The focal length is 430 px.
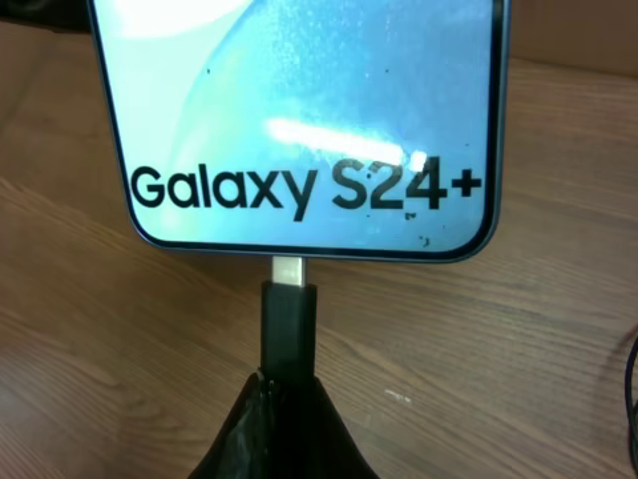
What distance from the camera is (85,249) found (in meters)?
0.584

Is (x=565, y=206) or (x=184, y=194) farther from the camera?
(x=565, y=206)

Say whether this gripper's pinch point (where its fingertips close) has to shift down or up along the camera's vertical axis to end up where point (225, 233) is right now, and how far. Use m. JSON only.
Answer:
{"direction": "up", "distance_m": 0.036}

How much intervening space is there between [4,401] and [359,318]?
48.1cm

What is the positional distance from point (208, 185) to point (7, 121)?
33.20 inches

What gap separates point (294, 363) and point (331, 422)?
0.017m

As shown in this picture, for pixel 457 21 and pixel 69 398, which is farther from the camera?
pixel 69 398

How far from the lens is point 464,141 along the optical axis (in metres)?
0.069

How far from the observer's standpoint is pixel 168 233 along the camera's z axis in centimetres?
8.7

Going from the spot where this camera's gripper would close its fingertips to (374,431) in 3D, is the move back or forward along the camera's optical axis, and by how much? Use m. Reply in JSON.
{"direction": "forward", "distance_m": 0.330}

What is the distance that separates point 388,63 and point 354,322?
16.20 inches

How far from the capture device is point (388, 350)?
44.5 cm

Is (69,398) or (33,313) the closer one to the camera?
(69,398)

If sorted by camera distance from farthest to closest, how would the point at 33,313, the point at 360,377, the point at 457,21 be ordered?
1. the point at 33,313
2. the point at 360,377
3. the point at 457,21

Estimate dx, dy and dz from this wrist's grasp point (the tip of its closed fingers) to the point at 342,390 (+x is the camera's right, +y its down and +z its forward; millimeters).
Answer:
(29, 120, 349)

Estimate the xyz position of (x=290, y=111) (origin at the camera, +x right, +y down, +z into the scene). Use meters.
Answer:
(-0.005, -0.022, 0.074)

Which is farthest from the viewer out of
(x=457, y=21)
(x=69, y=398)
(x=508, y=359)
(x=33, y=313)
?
(x=33, y=313)

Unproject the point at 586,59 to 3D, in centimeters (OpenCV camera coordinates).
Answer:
(28.8, -19.4, 47.7)

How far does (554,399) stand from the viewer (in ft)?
1.303

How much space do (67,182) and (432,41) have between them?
0.696 metres

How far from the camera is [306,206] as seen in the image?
7.8 centimetres

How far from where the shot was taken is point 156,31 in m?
0.074

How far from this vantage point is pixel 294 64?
0.072m

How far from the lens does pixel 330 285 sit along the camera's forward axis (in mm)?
482

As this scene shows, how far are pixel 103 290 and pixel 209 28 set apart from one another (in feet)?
1.844

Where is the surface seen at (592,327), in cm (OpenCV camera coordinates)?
(25.0, 8.1, 40.8)

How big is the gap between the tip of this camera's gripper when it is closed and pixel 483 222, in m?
0.054
